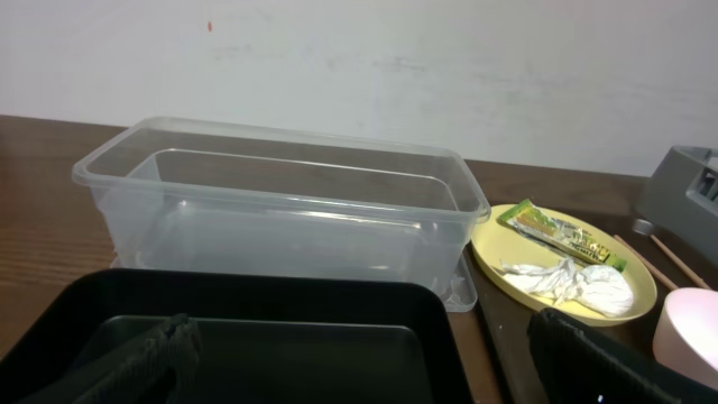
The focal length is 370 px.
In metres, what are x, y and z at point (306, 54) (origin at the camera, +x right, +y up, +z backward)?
(-0.082, 0.222, -0.542)

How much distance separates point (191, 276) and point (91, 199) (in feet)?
0.77

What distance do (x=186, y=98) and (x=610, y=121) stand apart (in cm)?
69.6

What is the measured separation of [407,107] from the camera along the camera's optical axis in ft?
1.93

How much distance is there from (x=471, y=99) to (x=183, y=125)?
426 mm

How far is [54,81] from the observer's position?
1.803 feet

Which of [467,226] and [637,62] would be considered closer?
[467,226]

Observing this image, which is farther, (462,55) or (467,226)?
(462,55)

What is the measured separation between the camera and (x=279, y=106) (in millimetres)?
580

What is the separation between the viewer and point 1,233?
0.35m

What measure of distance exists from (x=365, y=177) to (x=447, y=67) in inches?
10.69

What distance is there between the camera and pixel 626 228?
1.602 ft

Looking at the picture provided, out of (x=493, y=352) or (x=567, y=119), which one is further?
(x=567, y=119)

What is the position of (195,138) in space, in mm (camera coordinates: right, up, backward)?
(-172, 67, -375)

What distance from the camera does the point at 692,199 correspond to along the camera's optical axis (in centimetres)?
46.2

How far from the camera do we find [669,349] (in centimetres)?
27.5

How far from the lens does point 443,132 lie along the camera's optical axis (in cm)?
61.1

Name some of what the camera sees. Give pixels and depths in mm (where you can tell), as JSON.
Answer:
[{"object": "clear tub", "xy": [281, 202]}, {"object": "plate", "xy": [511, 264], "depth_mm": 392}]
